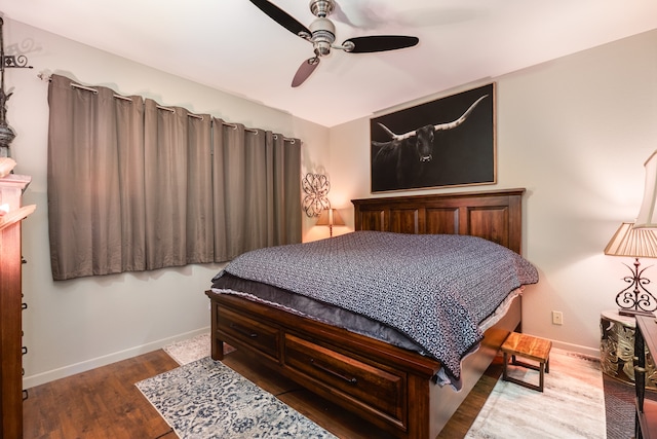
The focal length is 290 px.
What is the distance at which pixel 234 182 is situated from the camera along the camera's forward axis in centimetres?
308

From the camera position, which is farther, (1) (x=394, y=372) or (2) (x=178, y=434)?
(2) (x=178, y=434)

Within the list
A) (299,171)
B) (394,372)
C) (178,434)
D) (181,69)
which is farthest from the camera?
(299,171)

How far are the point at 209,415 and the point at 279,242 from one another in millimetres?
2041

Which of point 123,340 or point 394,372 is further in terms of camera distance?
point 123,340

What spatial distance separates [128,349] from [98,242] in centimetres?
94

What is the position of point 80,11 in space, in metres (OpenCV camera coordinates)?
(-1.64, -1.37, 1.94)

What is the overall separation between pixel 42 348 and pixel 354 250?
2.36 m

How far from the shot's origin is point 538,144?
2615 mm

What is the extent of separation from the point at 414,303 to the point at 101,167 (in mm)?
2494

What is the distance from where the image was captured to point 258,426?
1.59m

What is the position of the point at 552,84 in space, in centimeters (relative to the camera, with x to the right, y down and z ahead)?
(196, -117, 254)

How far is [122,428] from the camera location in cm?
160

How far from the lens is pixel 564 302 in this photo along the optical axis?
2.50 metres

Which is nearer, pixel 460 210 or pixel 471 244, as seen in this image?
pixel 471 244

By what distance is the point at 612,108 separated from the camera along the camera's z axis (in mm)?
2289

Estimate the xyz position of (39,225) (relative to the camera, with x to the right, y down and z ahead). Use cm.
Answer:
(-205, 4, 207)

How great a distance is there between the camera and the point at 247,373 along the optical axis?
6.98 ft

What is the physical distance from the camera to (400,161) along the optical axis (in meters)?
3.54

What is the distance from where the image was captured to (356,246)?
2.63 metres

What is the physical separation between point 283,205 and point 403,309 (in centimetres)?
251

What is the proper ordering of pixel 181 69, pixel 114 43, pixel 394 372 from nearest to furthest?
1. pixel 394 372
2. pixel 114 43
3. pixel 181 69

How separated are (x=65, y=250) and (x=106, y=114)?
107 centimetres
